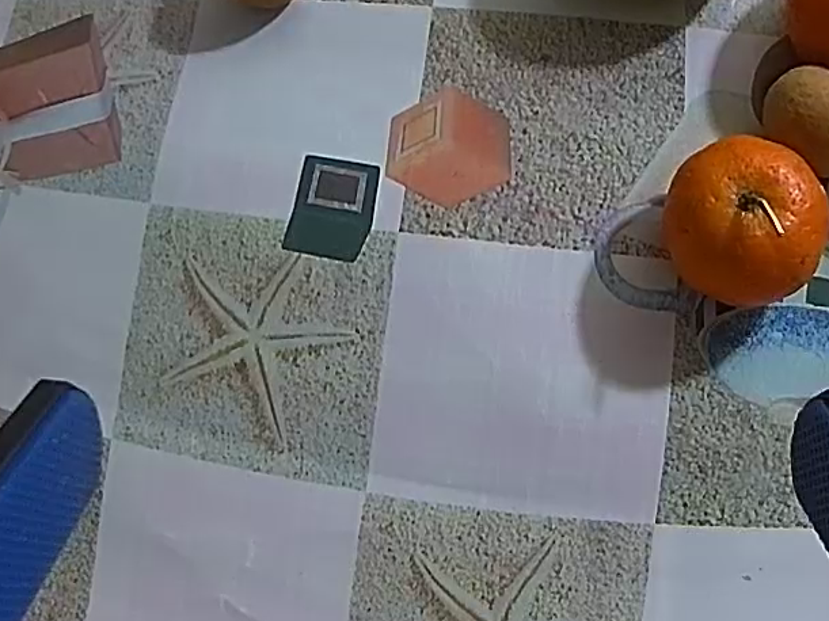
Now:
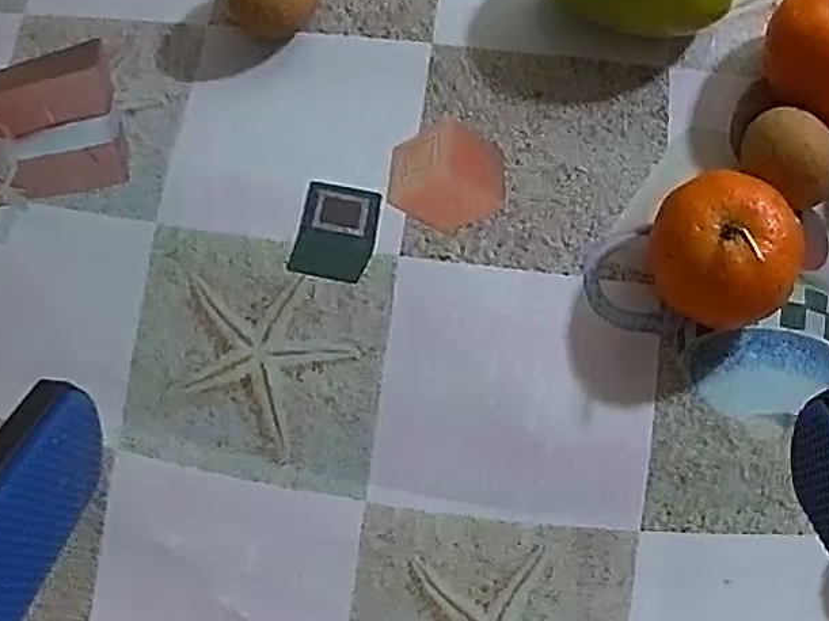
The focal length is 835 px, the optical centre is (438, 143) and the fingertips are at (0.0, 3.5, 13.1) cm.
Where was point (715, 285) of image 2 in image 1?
[732, 260]
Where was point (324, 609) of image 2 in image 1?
[324, 606]
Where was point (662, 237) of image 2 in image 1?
[676, 209]
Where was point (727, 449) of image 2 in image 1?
[749, 436]
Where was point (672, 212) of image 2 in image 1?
[686, 181]
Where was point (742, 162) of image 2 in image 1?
[764, 126]
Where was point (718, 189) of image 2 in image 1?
[735, 156]
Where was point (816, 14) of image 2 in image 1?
out of view
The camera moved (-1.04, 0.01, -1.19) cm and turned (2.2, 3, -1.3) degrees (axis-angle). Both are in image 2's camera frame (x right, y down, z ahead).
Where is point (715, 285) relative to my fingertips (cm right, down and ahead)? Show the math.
Same point in image 1: (732, 260)
Lens distortion: small
With the camera's turn undone = (732, 260) rotated by (-2.2, -3, 1.3) degrees = (682, 297)
Parallax in x = 682 - 715 = -33 px
Pixels from centre = 682 - 438 = 244 px
Depth = (focal length · move right - pixels from centre · move ahead) / parallax = (835 · (-1.04) - 244 · (-1.19)) / (-33) = (-868.4 - (-290.36)) / (-33) = -578.04 / (-33) = 17.5 cm
Right of the camera ≈ 6.1 cm
Down from the camera ≈ 3.1 cm
From the fingertips = (right, down, depth) - fingertips = (6.1, 3.1, 17.5) - (0.0, 3.5, 13.1) = (6.1, -0.4, 4.4) cm
Between the fingers? no
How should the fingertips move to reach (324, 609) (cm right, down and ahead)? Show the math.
Same point in image 1: (324, 606)
Lens distortion: large, but it mostly cancels out here
With the camera's turn undone = (324, 606) rotated by (-2.2, -3, 1.3) degrees = (265, 650)
Parallax in x = 265 - 324 = -59 px
Pixels from centre = 265 - 438 = -173 px
Depth = (focal length · move right - pixels from centre · move ahead) / parallax = (835 · (-1.04) - (-173) · (-1.19)) / (-59) = (-868.4 - 205.87) / (-59) = -1074.27 / (-59) = 18.2 cm
Right of the camera ≈ -2.8 cm
Down from the camera ≈ 11.5 cm
From the fingertips = (right, down, depth) - fingertips = (-2.8, 11.5, 18.2) - (0.0, 3.5, 13.1) = (-2.8, 8.0, 5.1) cm
Between the fingers? no
